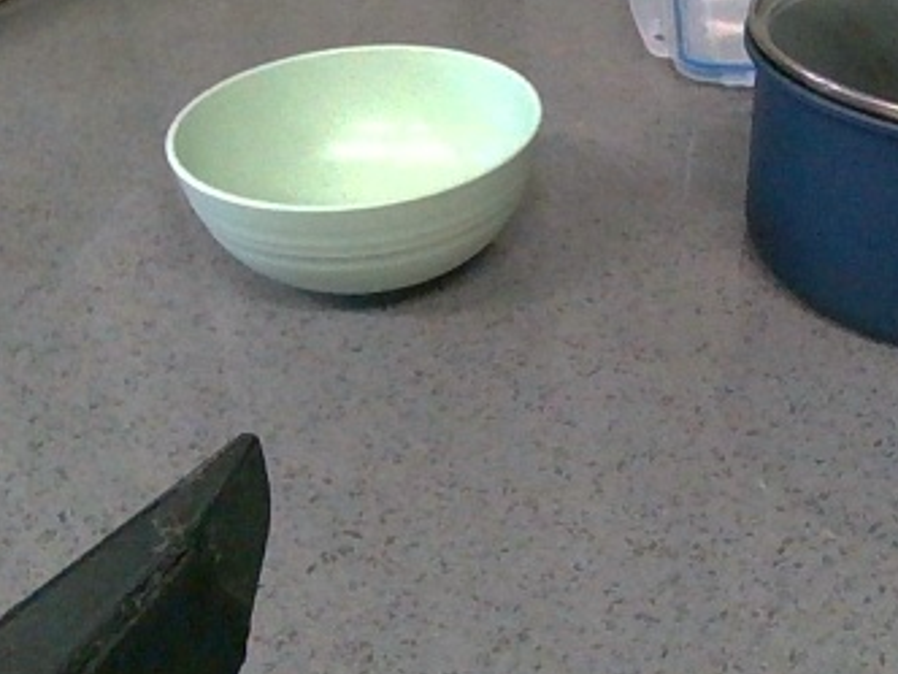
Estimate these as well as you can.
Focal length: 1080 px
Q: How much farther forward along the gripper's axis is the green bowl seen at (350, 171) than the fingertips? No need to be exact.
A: Roughly 31 cm ahead of the tips.
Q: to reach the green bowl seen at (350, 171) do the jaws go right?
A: No
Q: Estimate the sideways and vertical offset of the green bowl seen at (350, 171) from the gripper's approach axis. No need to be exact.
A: Shift 11 cm to the left and 13 cm down.
